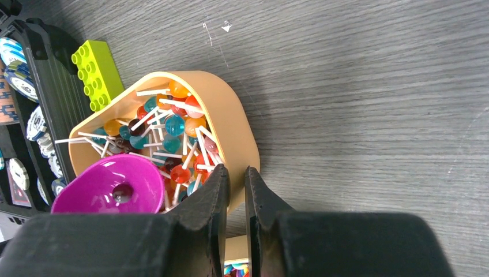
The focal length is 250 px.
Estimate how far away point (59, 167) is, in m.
0.261
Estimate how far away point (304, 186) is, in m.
0.173
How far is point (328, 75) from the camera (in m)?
0.149
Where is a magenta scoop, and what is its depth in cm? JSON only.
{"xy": [119, 186], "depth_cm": 20.0}
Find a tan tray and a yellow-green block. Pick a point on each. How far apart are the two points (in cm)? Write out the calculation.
Tan tray: at (216, 96), depth ≈ 14.6 cm
Yellow-green block: at (92, 59), depth ≈ 22.9 cm
Difference in the image plane ≈ 13.3 cm
Depth difference = 22.9 − 14.6 = 8.3 cm
Distance = √(difference in the image plane² + depth difference²) = √(13.3² + 8.3²) = 15.7 cm
